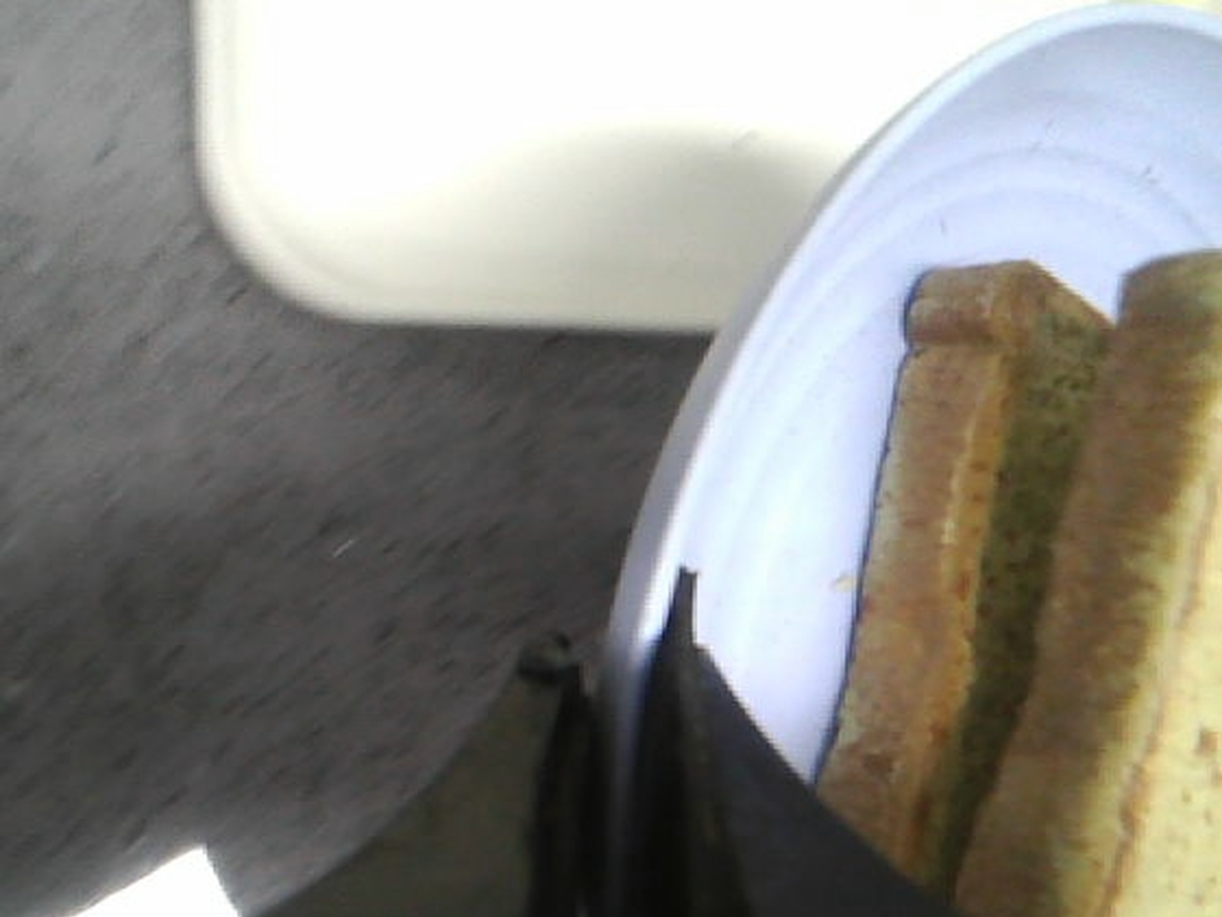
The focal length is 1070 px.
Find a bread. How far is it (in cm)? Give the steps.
Pixel: (998, 380)
Edge pixels: (866, 549), (1040, 590)
Apparent size = √((1040 − 866)² + (590 − 549)²) = 179 px
Actual size ≈ 3.0 cm
Depth = focal length × actual size ÷ apparent size = 1070 × 3.0 ÷ 179 = 17.9 cm
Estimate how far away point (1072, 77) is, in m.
0.166
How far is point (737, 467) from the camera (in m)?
0.163
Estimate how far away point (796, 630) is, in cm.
17.6
